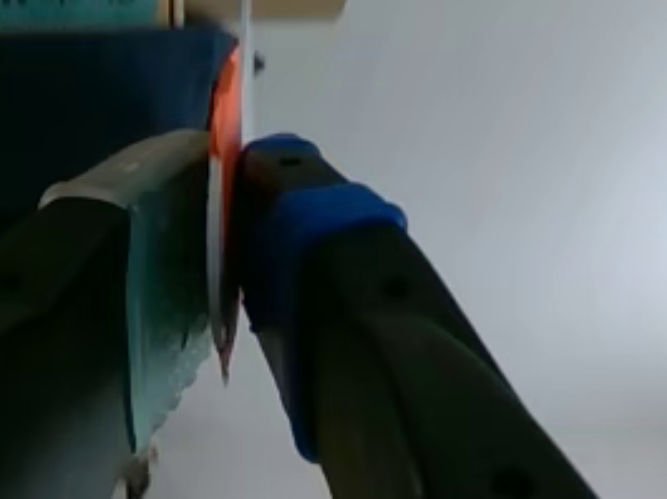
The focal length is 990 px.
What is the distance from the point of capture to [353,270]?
0.316 ft

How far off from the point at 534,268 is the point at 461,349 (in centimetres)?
169.5

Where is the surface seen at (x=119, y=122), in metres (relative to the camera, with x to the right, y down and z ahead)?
(-0.110, -0.066, 0.505)

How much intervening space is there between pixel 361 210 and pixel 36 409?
0.130ft

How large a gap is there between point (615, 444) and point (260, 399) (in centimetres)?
88.1

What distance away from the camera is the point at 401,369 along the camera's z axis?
8.0 cm

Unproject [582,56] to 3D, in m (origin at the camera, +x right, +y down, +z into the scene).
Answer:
(0.320, -0.248, 1.251)

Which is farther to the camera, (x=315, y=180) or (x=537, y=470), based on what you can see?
(x=315, y=180)

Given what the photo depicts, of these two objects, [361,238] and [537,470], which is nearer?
[537,470]

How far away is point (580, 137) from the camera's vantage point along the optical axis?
140.3 centimetres

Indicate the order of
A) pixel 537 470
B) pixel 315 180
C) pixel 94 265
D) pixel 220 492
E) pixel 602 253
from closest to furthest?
pixel 537 470, pixel 94 265, pixel 315 180, pixel 602 253, pixel 220 492

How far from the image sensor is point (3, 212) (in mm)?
519

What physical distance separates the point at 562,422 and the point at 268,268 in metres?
2.368

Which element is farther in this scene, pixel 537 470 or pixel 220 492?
pixel 220 492

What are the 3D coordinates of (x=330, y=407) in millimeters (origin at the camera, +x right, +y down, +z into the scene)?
(0, 15, 98)

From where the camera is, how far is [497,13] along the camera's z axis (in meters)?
1.183

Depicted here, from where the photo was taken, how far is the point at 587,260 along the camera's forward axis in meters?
1.712

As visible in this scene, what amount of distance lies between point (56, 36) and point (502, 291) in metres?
1.412

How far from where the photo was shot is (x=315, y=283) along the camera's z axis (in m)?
0.101

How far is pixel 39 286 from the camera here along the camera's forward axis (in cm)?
8.7

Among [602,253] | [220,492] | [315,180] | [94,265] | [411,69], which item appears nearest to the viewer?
[94,265]

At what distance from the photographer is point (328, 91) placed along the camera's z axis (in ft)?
4.346
